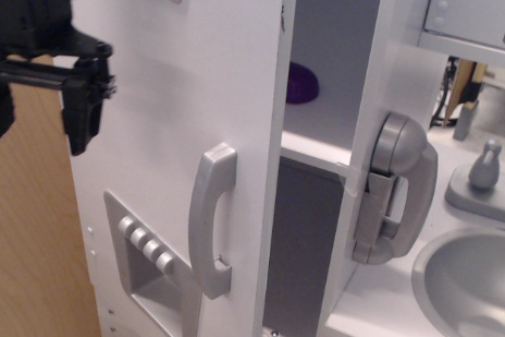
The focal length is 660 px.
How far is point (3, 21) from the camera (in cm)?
35.0
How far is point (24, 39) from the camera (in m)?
0.354
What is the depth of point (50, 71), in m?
0.377
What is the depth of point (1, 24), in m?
0.352
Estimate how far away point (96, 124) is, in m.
0.406
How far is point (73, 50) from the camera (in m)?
0.357
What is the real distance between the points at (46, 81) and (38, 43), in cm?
2.6
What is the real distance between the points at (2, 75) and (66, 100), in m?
0.046
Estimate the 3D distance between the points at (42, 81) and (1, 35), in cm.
3.3
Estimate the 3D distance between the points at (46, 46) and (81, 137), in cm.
5.4
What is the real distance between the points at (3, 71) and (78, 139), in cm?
5.7
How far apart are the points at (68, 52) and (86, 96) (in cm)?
2.5
